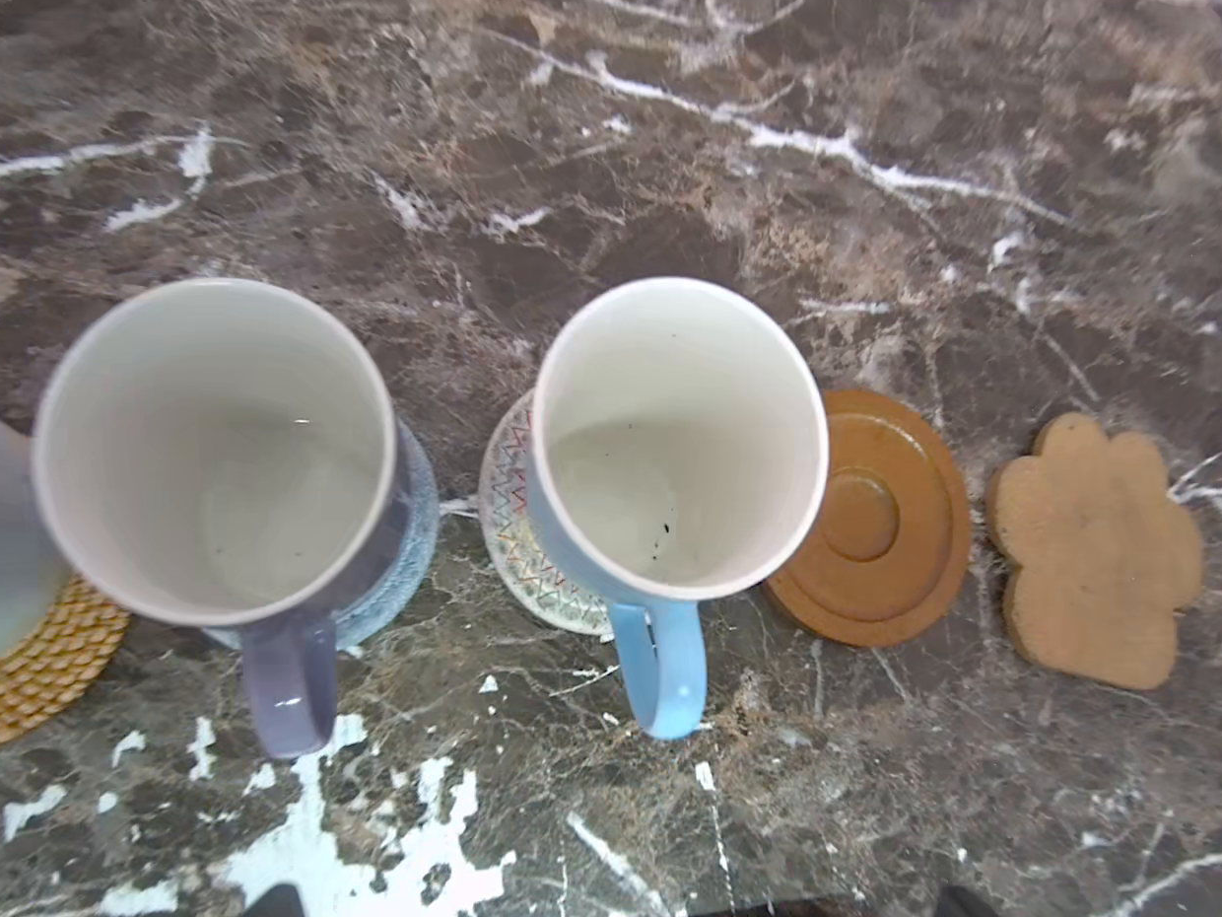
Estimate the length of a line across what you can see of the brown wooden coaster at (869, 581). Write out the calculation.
True size ≈ 10.6 cm
Edge pixels: (846, 642), (916, 413)
Size in pixels = √((916 - 846)² + (642 - 413)²) = 239 px
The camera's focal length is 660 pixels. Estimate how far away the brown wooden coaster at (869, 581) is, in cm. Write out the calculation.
Distance = focal length · true size / size in pixels = 660 · 10.6 / 239 = 29.3 cm
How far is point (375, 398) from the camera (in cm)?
18.2
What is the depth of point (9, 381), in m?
0.249
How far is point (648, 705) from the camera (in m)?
0.187
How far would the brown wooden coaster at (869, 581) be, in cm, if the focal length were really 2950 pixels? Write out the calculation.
Distance = focal length · true size / size in pixels = 2950 · 10.6 / 239 = 130.8 cm
